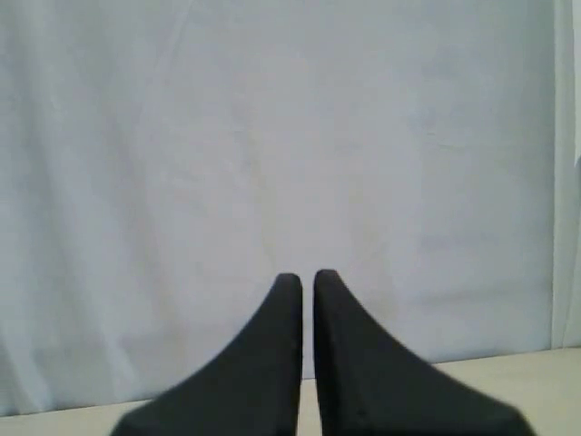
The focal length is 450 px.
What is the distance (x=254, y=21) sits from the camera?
0.646 m

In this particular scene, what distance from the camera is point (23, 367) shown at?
0.778 m

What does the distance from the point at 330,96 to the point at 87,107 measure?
1.198ft

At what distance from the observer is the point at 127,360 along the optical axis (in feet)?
2.526

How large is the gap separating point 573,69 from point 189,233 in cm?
62.1

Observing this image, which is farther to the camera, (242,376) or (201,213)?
(201,213)

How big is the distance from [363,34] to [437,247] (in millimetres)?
345

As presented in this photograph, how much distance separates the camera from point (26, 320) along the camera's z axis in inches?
29.82

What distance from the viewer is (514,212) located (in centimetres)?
70.0

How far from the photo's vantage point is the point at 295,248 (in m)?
0.718

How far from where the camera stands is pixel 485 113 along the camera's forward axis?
669 millimetres

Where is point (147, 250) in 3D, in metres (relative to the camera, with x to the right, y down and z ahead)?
(-0.229, 0.080, 0.724)

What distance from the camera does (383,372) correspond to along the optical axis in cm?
6.8

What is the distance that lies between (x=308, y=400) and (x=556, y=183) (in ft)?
1.666

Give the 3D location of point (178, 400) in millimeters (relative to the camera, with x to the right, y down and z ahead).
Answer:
(-15, 27, 61)

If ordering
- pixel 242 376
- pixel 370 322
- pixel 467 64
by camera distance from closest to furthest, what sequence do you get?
pixel 242 376
pixel 370 322
pixel 467 64

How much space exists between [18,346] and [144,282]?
0.254 m

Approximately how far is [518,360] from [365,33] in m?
0.569

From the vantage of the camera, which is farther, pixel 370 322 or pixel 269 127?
pixel 269 127

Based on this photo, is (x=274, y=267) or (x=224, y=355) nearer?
(x=224, y=355)

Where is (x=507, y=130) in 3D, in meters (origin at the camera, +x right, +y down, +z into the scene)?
(0.324, -0.105, 0.674)

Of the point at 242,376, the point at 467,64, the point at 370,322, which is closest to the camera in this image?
the point at 242,376

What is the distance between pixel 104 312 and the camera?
751 mm
